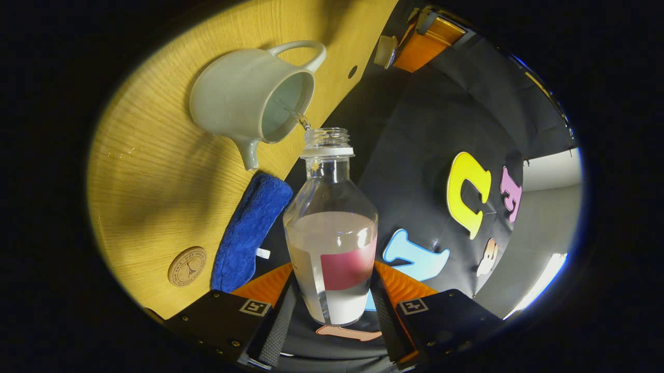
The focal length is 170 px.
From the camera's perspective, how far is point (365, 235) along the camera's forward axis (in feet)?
0.292

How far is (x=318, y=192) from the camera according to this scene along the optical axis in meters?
0.094

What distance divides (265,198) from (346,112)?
0.379m

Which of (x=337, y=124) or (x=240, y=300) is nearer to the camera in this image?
(x=240, y=300)

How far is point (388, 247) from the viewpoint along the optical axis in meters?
0.426

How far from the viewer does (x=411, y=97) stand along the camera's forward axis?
0.430 meters

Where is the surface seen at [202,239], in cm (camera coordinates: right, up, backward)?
(-19.5, -8.1, -17.6)

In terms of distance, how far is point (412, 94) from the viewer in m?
0.422

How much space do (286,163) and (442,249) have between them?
586 millimetres

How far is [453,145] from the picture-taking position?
0.468 m

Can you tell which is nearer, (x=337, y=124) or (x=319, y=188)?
(x=319, y=188)

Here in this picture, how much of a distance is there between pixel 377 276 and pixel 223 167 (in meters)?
0.214

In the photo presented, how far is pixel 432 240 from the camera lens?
1.451 feet

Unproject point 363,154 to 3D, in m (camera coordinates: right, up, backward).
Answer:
(0.085, 0.114, -0.440)

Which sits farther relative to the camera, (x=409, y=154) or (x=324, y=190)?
(x=409, y=154)

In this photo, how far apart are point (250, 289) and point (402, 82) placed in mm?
666

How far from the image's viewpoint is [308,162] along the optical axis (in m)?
0.096
